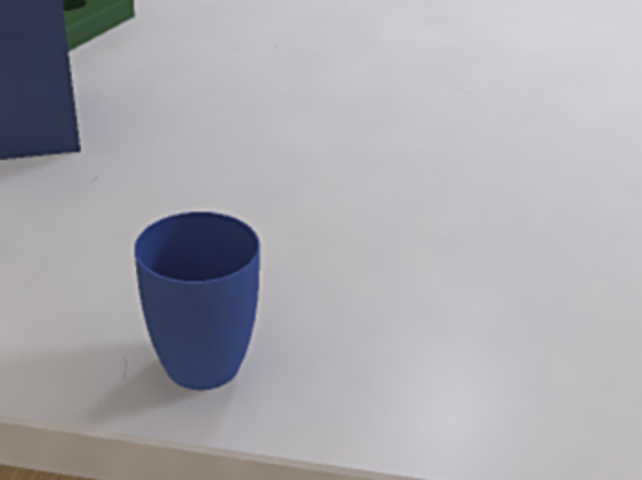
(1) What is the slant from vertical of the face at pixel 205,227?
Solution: 1 deg
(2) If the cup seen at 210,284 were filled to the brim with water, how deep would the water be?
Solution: 60mm
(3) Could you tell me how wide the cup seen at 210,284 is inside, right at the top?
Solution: 48mm
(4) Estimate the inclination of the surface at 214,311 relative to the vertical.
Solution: 2 deg
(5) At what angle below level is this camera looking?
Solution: 34 deg
